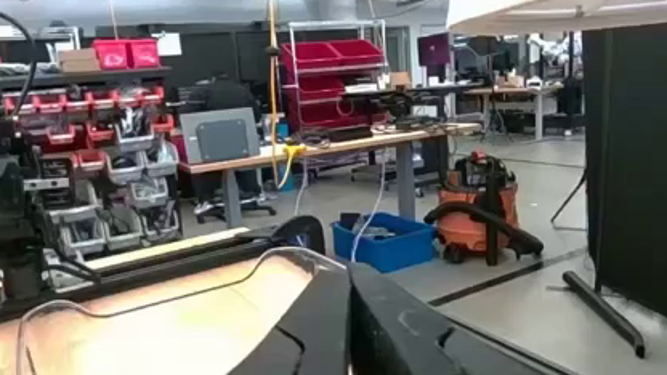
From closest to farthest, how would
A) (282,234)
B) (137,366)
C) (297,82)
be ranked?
(137,366)
(282,234)
(297,82)

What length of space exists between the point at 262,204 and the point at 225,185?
36.06 inches

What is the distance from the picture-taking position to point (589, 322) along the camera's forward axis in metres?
2.09

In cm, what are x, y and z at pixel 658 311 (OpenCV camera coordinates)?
(118.7, 45.7, 197.8)

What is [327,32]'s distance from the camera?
4.49 meters

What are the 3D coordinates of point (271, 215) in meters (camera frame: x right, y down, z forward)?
(-0.397, 0.177, 3.261)

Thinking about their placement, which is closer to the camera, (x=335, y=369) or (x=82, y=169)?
(x=335, y=369)

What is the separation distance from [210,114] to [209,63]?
1730mm

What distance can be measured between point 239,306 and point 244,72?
3.44 m

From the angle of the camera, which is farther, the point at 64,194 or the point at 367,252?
the point at 367,252

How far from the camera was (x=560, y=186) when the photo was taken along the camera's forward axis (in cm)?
394.3

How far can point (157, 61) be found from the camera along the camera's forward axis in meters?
2.04

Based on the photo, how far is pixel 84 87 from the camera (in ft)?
6.51

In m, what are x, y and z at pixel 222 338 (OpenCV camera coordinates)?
(-0.122, 0.164, 0.552)

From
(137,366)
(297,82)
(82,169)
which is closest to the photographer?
(137,366)

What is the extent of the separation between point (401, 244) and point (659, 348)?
1157 mm

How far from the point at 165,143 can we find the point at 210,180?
59.1 cm

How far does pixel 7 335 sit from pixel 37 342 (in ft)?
0.18

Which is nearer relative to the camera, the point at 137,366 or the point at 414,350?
the point at 414,350

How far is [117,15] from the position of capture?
398.1 cm

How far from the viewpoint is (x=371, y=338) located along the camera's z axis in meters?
0.08

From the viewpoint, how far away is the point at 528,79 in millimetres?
5348

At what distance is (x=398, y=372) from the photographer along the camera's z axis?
0.07 metres
